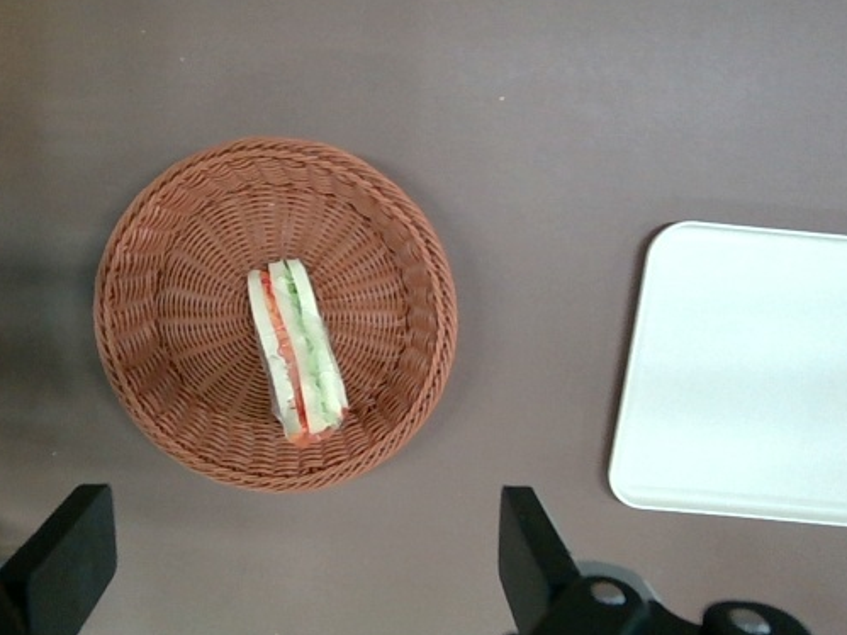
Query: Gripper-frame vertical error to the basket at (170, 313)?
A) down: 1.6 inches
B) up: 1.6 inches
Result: A) down: 1.6 inches
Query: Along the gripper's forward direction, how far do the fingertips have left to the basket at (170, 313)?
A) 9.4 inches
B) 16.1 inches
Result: B) 16.1 inches
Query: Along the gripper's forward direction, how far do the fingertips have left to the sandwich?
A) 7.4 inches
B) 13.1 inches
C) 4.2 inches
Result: B) 13.1 inches
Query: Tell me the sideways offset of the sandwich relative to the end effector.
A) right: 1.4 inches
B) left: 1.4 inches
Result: B) left: 1.4 inches
